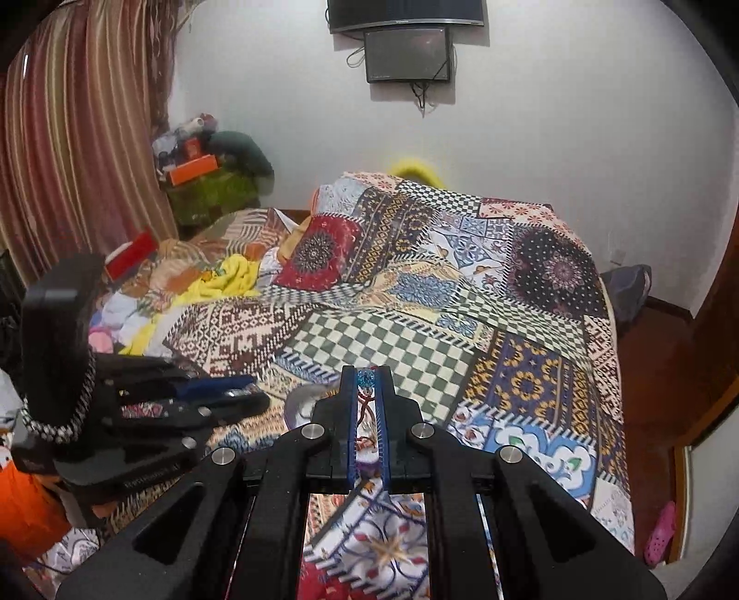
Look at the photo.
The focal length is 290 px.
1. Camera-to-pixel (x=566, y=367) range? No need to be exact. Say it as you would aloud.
Twenty-nine centimetres.
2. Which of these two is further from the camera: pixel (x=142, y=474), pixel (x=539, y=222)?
Pixel (x=539, y=222).
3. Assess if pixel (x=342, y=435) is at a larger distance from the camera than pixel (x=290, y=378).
No.
